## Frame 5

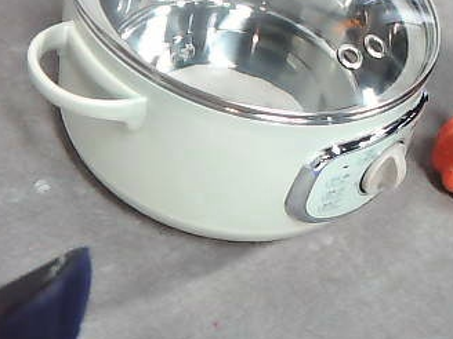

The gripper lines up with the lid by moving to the left.
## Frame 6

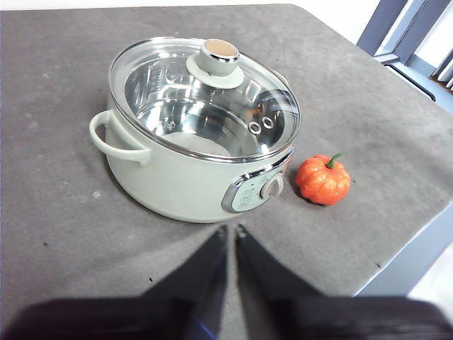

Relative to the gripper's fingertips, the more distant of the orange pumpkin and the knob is the orange pumpkin.
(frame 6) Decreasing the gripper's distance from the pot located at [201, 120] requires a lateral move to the left.
